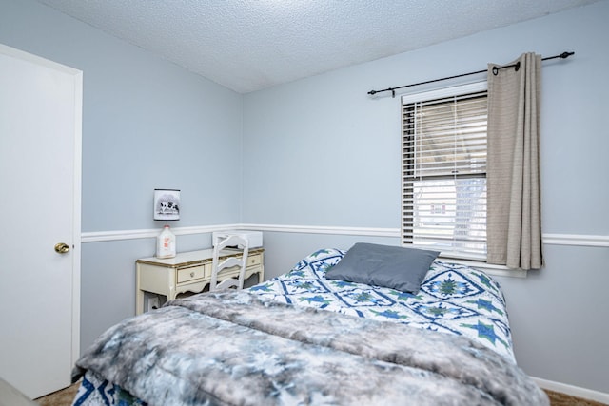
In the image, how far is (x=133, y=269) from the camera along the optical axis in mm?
2559

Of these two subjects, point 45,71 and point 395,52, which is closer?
point 45,71

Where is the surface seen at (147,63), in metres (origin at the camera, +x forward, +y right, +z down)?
(2.67, -1.34, -1.20)

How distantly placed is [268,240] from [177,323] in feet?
7.00

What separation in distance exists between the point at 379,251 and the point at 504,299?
95 centimetres

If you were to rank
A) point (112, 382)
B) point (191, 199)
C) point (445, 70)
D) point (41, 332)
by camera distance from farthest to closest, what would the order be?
point (191, 199) → point (445, 70) → point (41, 332) → point (112, 382)

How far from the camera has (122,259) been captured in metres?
2.49

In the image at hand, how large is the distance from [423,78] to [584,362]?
230 cm

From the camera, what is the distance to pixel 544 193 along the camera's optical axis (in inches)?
84.4

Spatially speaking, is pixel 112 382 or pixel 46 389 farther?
pixel 46 389

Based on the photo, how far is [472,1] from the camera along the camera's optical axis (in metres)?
2.02

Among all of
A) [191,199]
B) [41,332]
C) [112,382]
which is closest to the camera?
[112,382]

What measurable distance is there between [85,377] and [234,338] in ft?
2.07

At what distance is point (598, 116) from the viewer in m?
2.01

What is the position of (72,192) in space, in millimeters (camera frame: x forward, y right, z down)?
(2207, -1639, -74)

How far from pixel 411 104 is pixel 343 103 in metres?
0.64

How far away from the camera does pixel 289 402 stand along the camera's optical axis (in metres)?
0.81

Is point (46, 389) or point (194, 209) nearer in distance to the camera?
point (46, 389)

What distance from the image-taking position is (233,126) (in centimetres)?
354

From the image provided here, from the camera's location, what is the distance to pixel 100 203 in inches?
92.5

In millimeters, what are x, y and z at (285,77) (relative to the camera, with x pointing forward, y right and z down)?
(3188, -190, -1283)

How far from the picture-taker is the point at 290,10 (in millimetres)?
2105

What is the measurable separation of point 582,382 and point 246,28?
3339 mm
